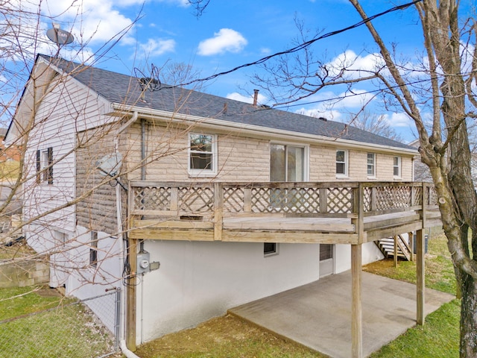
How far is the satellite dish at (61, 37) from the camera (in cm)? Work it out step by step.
Opposite edges: (46, 31), (73, 41)
Real size ≈ 28.5 cm
Size in the image = √((73 - 46)² + (41 - 31)²) = 29 px
Focal length ≈ 310 px
Depth = focal length · real size / size in the image = 310 · 28.5 / 29 = 304.7 cm
